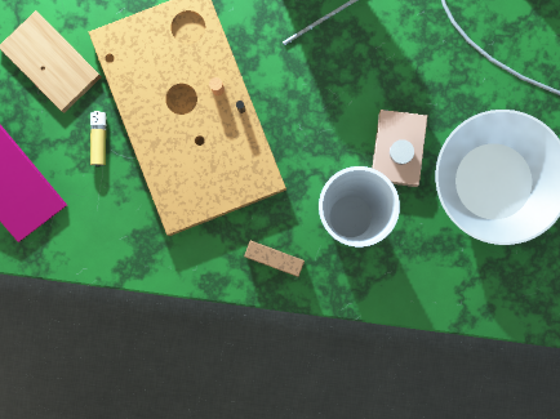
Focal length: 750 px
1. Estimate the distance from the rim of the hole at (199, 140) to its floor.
1.5 cm
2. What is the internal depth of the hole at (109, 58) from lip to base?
0.5 cm
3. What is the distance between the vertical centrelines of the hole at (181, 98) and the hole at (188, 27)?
6.9 cm
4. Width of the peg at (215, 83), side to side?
1.2 cm
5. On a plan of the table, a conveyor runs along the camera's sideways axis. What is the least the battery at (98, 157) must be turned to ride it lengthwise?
90°
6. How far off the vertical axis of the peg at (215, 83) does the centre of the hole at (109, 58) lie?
10.7 cm
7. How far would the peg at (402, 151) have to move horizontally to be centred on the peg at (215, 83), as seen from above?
18.2 cm
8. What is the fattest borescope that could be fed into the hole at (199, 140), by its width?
1.0 cm
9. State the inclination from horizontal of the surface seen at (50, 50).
0°
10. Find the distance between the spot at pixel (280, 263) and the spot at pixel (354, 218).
8.5 cm
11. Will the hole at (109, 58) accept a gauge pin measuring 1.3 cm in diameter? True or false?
false
